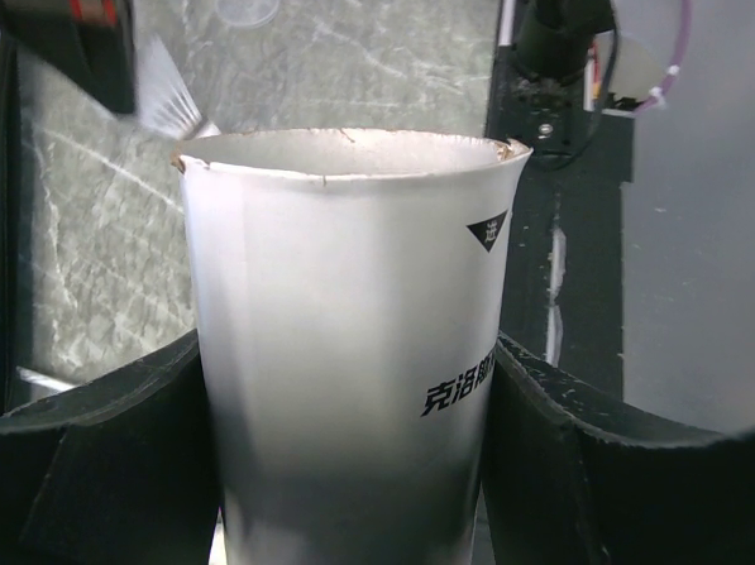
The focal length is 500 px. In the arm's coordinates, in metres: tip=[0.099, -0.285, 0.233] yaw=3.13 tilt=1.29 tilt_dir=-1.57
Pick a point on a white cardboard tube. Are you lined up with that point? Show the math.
White cardboard tube: pixel (348, 248)
Going straight down, the gripper lands at: (381, 414)
Offset right in the picture ~ 0.004 m
Offset up in the picture ~ -0.013 m (measured in the arm's xy plane; from this camera angle, the point appears above the landing spot)
Picture right, in the arm's axes = (cos(yaw), sin(yaw)) = (cos(3.13), sin(3.13)) = (-1.000, 0.012)
Picture up, in the arm's axes = (-sin(yaw), cos(yaw)) = (-0.012, -1.000)
Move = offset right * picture right + offset up * picture up = 0.004 * (-1.000, 0.012) + (-0.013) * (-0.012, -1.000) = (-0.004, 0.013) m
New position = tip + move = (0.099, -0.285) + (-0.004, 0.013) = (0.095, -0.272) m
Distance to move = sqrt((-0.004)**2 + 0.013**2) = 0.014 m
Lined up (within 0.02 m)? 0.014 < 0.02, so yes
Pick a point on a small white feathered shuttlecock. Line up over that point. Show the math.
Small white feathered shuttlecock: pixel (171, 115)
Going straight down, the gripper lands at: (381, 414)
Offset right in the picture ~ -0.148 m
Offset up in the picture ~ 0.188 m
Picture right, in the arm's axes = (cos(yaw), sin(yaw)) = (cos(3.13), sin(3.13)) = (-1.000, 0.012)
Picture up, in the arm's axes = (-sin(yaw), cos(yaw)) = (-0.012, -1.000)
Move = offset right * picture right + offset up * picture up = -0.148 * (-1.000, 0.012) + 0.188 * (-0.012, -1.000) = (0.146, -0.190) m
New position = tip + move = (0.099, -0.285) + (0.146, -0.190) = (0.245, -0.475) m
Distance to move = sqrt(0.146**2 + (-0.190)**2) = 0.240 m
Lined up already (within 0.02 m)? 0.240 >= 0.02, so no
